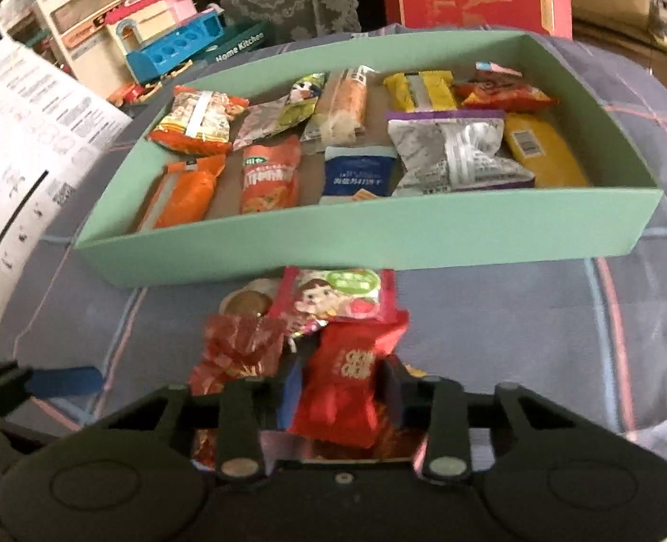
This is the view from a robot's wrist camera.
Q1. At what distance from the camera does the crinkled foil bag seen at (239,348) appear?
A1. It's roughly 0.172 m from the lens.

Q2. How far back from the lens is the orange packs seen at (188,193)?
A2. About 0.263 m from the camera.

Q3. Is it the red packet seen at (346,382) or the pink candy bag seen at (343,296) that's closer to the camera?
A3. The red packet is closest.

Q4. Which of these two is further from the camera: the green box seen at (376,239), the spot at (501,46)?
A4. the spot at (501,46)

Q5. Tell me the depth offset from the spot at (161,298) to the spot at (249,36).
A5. Roughly 0.583 m farther from the camera.

